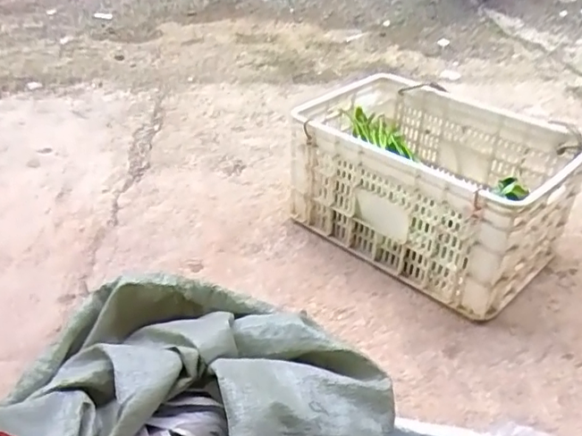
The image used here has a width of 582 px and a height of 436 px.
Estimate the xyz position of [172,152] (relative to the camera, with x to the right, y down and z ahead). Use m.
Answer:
(-0.407, -0.226, 1.915)

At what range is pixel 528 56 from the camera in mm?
2167

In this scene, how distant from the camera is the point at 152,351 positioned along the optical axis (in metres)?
0.816

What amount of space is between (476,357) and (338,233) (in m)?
0.441

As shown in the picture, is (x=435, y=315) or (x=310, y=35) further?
(x=310, y=35)

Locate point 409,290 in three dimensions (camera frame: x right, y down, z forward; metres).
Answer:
(0.267, 0.165, 1.291)

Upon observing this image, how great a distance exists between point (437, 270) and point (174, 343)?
633mm

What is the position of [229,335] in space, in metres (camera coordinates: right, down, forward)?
(-0.096, 0.182, 0.865)

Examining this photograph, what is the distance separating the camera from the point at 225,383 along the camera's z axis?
75.0cm

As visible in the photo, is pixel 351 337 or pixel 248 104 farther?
pixel 248 104

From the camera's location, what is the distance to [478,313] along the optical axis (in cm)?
120.6

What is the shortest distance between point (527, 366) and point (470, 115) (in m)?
0.594

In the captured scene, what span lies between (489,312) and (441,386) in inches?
8.90

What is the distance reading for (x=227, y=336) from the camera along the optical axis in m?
0.864

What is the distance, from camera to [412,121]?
58.33 inches

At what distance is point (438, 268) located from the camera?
4.047 feet

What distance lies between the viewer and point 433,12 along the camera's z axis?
2.498m

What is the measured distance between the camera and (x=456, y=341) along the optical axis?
1.168 m

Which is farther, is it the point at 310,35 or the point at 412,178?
the point at 310,35

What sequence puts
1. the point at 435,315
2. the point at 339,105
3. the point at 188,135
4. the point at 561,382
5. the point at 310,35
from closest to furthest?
the point at 561,382
the point at 435,315
the point at 339,105
the point at 188,135
the point at 310,35

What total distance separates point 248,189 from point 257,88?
2.036 ft

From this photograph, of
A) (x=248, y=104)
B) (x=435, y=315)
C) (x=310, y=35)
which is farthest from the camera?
(x=310, y=35)

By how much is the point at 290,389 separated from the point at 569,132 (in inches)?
33.60
